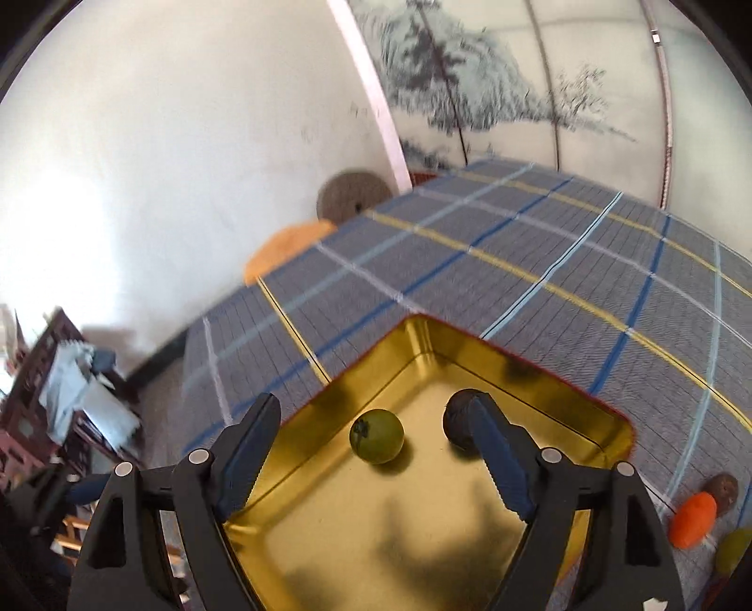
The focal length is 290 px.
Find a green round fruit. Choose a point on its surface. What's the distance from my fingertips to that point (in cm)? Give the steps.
Where the fingertips would meet: at (377, 398), depth ~ 12.9 cm
Green round fruit: at (376, 436), depth ~ 16.2 cm
Forward = object depth - fingertip depth = 16.2 - 12.9 = 3.3 cm
Right of the fingertips ~ 0.0 cm
Down from the fingertips ~ 3.3 cm
Total distance = sqrt(forward**2 + right**2 + down**2) = sqrt(3.3**2 + 0.0**2 + 3.3**2) = 4.7 cm
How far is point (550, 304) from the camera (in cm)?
23.1
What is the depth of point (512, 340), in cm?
22.0
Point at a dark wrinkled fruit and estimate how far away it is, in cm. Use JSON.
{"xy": [458, 423], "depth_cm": 15.8}
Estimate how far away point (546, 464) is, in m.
0.07
